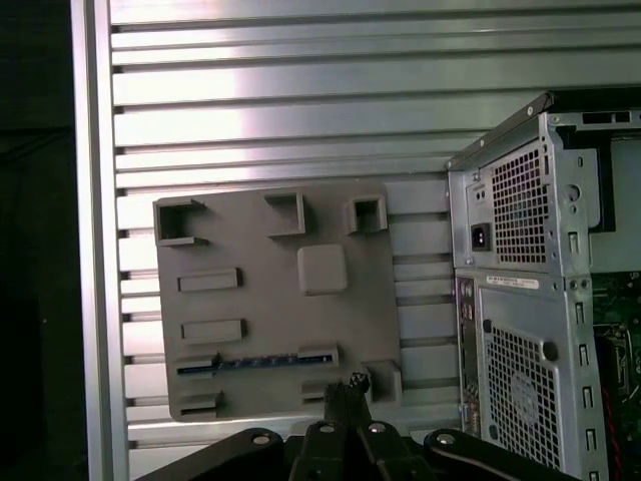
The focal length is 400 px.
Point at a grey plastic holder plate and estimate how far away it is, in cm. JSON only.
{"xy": [278, 301], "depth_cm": 36.8}
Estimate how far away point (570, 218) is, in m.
0.211
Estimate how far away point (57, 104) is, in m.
1.217
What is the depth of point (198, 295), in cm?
36.6
